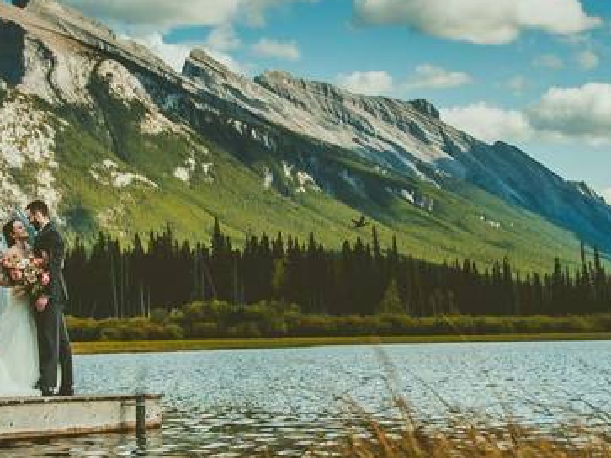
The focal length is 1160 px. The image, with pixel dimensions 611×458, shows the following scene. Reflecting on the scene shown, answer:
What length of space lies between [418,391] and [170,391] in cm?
901

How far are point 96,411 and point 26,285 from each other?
358cm

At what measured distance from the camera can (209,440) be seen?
2293 centimetres

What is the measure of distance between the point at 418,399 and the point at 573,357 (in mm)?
32981

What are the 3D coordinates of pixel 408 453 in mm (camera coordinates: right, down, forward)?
(649, 1443, 7536)

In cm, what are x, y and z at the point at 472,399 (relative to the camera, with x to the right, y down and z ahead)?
(456, 473, 3261)

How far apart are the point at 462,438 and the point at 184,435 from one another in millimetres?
16579

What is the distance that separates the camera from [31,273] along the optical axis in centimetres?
2205

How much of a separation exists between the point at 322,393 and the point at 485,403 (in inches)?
283

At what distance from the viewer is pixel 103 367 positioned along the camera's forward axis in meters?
60.8

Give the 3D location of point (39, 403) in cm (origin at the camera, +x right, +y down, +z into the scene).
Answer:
(-529, 347, 2277)

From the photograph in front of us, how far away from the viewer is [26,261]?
22.0 meters

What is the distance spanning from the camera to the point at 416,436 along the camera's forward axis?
7562 mm

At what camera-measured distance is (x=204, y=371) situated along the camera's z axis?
54.6 metres

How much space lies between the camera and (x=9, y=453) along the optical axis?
807 inches

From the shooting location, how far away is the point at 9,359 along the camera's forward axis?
23826 mm

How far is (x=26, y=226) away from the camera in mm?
23045
